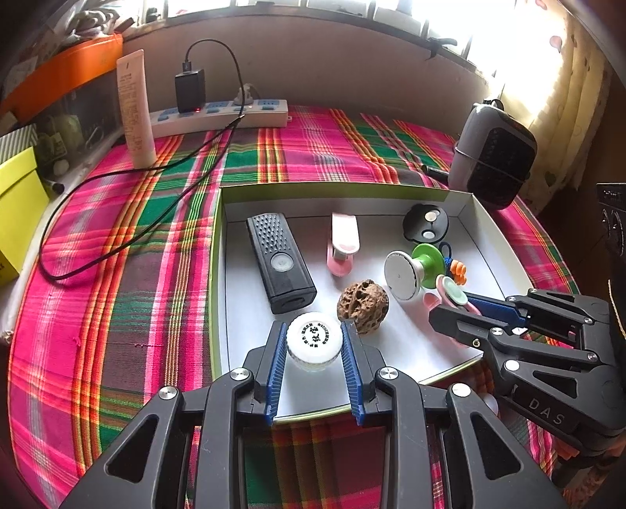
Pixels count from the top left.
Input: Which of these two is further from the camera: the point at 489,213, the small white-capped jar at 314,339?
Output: point at 489,213
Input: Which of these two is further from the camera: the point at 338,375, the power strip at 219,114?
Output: power strip at 219,114
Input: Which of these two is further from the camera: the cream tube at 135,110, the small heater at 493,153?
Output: small heater
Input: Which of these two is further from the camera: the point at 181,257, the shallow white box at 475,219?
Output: shallow white box at 475,219
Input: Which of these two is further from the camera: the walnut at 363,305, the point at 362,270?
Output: point at 362,270
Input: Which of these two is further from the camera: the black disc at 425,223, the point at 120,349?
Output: black disc at 425,223
